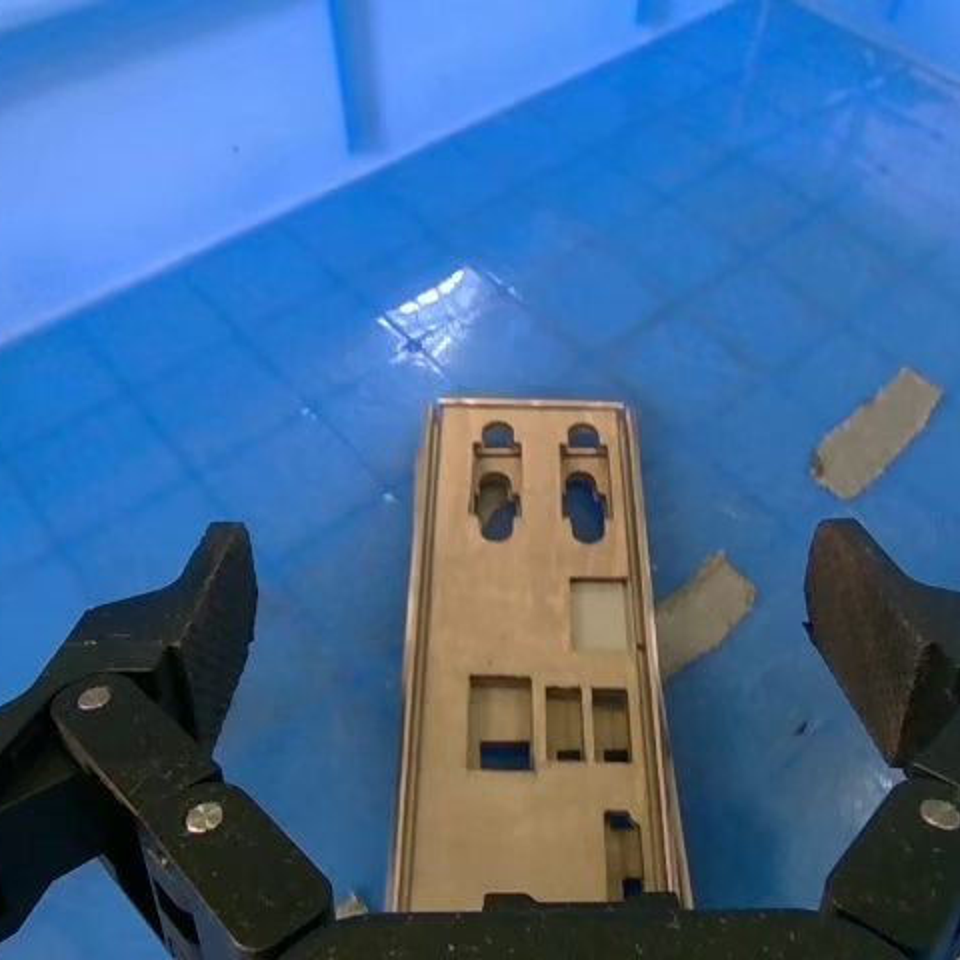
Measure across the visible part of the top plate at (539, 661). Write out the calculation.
True size ≈ 4.6 cm
Opposite edges: (405, 655), (657, 655)
Apparent size = 657 - 405 = 252 px
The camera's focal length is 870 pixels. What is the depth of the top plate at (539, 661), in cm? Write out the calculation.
Distance from the camera = focal length * true size / apparent size = 870 * 4.6 / 252 = 15.9 cm
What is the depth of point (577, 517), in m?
0.179
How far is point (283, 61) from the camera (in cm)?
21.4
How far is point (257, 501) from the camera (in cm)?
18.7
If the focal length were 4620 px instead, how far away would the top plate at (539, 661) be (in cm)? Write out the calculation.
Distance from the camera = focal length * true size / apparent size = 4620 * 4.6 / 252 = 84.3 cm
